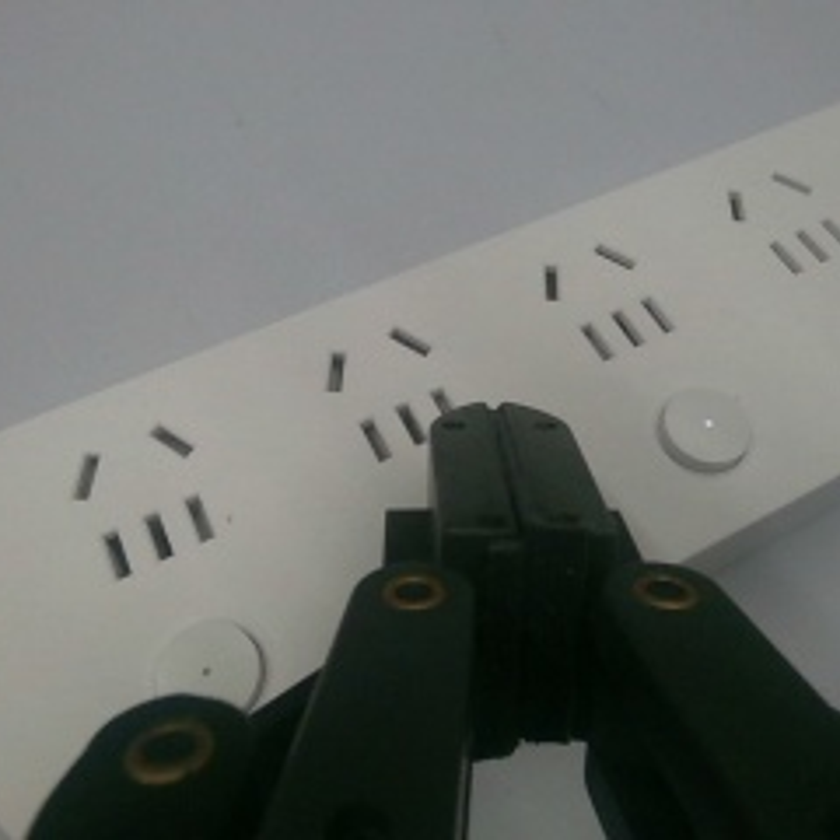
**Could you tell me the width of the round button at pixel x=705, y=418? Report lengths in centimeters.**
1.5

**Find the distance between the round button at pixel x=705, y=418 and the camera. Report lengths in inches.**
4.9

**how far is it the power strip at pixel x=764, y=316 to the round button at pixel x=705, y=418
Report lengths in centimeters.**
2.6

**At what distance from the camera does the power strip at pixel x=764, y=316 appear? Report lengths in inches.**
5.3

